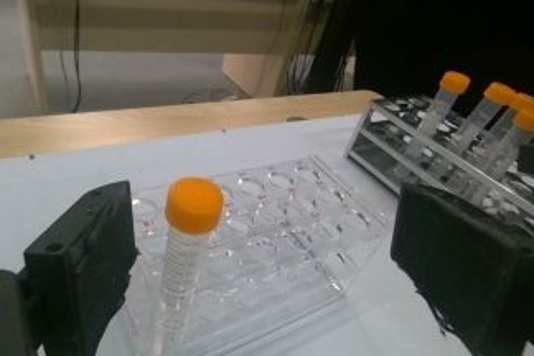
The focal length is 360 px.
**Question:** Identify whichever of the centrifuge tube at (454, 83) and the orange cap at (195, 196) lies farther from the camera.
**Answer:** The farther one is the centrifuge tube.

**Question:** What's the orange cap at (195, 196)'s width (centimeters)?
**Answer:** 2.0 cm or so.

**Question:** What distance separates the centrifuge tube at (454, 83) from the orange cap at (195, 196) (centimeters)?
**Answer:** 29.1 cm

